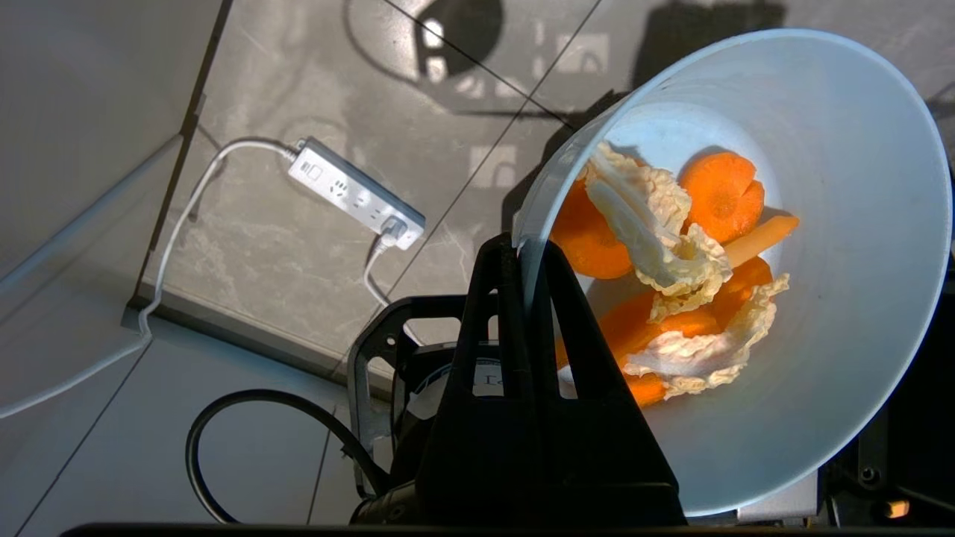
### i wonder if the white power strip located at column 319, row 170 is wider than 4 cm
yes

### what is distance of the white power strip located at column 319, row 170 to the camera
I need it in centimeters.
68.1 cm

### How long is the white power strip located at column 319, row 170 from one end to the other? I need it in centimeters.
21.0 cm

